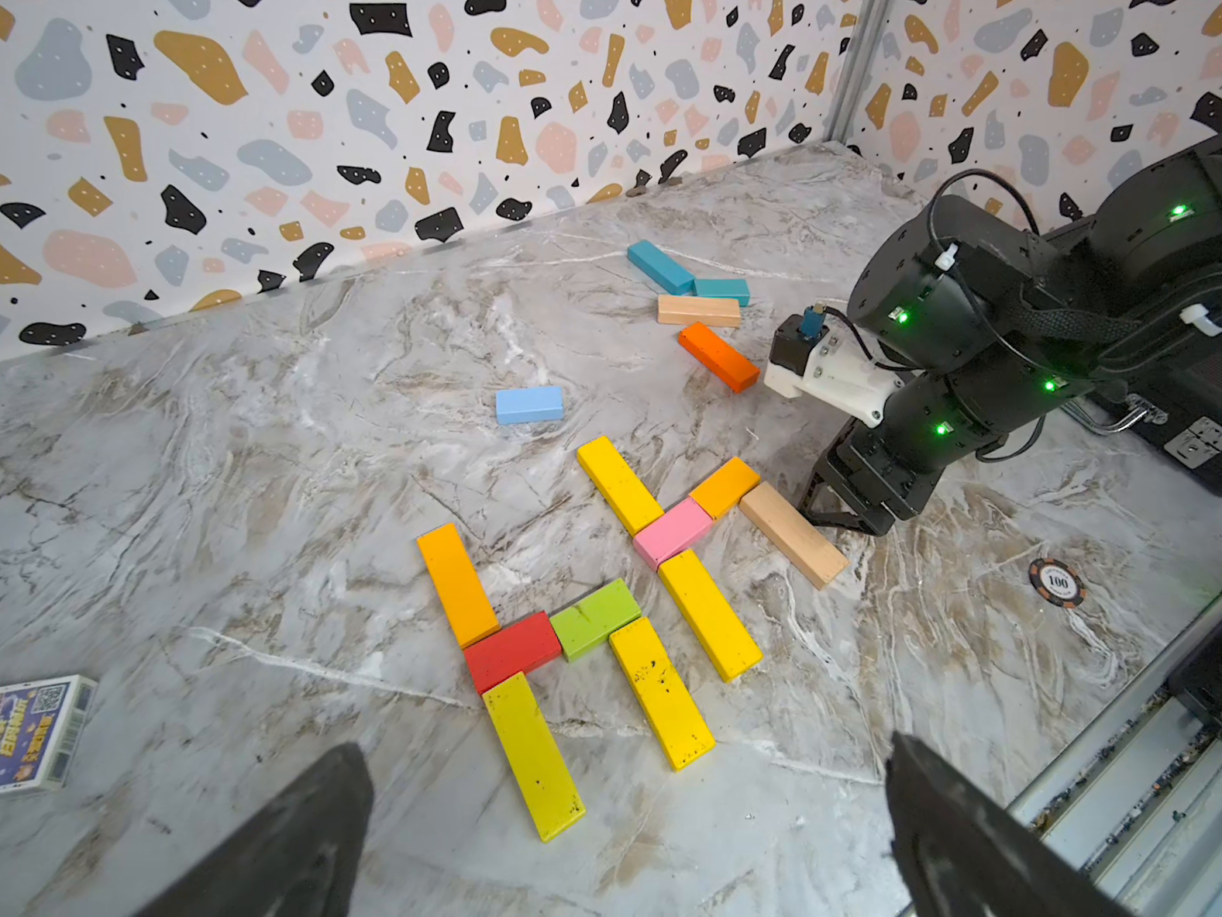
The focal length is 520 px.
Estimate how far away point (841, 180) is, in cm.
76.2
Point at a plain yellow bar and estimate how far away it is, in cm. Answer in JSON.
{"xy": [528, 744], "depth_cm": 32.1}
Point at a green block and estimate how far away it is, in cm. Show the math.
Location: (585, 624)
Endpoints: (559, 640), (633, 598)
Span in pixels = √((633 − 559)² + (640 − 598)²) = 85 px
Actual span ≈ 5.8 cm
Distance = focal length × actual span / span in pixels = 520 × 5.8 / 85 = 35.5 cm
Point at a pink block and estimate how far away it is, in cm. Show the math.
Location: (672, 534)
Endpoints: (642, 556), (704, 510)
Span in pixels = √((704 − 642)² + (556 − 510)²) = 77 px
Actual span ≈ 6.2 cm
Distance = focal length × actual span / span in pixels = 520 × 6.2 / 77 = 41.9 cm
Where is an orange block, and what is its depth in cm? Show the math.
Location: (704, 343)
Endpoints: (686, 328), (752, 384)
Span in pixels = √((752 − 686)² + (384 − 328)²) = 87 px
Actual span ≈ 9.0 cm
Distance = focal length × actual span / span in pixels = 520 × 9.0 / 87 = 53.8 cm
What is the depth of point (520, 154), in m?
0.628
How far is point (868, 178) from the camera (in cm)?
77.0
